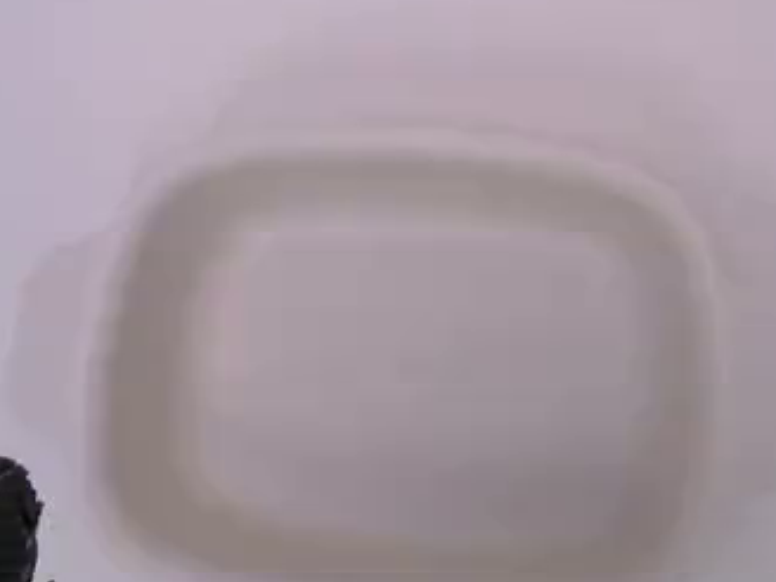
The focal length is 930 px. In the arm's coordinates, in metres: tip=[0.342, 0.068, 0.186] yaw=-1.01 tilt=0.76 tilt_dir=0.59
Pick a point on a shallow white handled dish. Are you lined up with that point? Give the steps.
Shallow white handled dish: pixel (164, 296)
Where the gripper would land if it went straight down: (505, 473)
Offset right in the image ≈ -0.112 m
Offset up in the image ≈ 0.056 m
Image right, in the arm's axes = (cos(yaw), sin(yaw)) = (cos(-1.01), sin(-1.01)) = (0.532, -0.847)
Image up, in the arm's axes = (-sin(yaw), cos(yaw)) = (0.847, 0.532)
Move = offset right × image right + offset up × image up = -0.112 × (0.532, -0.847) + 0.056 × (0.847, 0.532) = (-0.012, 0.125) m
New position = tip + move = (0.342, 0.068) + (-0.012, 0.125) = (0.330, 0.193) m
Distance to move = √((-0.012)² + 0.125²) = 0.126 m
Lined up (within 0.02 m)? 0.126 ≥ 0.02, so no
